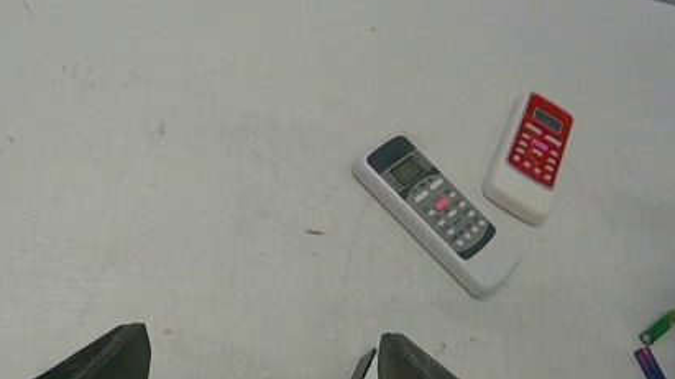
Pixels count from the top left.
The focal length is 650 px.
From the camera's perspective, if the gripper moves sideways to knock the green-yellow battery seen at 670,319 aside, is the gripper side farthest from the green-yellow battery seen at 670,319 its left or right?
left
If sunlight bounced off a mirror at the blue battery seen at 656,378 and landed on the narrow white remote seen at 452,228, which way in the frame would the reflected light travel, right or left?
left
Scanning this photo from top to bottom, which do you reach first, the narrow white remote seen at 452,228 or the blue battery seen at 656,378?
the narrow white remote
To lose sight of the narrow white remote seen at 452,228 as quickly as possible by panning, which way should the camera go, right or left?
left
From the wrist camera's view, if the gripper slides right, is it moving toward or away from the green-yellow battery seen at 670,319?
toward
